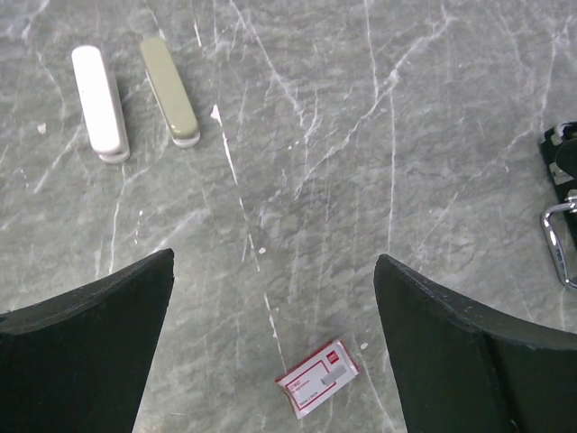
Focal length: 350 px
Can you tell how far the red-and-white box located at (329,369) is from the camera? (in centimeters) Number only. 33.9
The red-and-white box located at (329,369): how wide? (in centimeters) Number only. 4.0
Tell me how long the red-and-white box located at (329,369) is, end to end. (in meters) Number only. 0.070
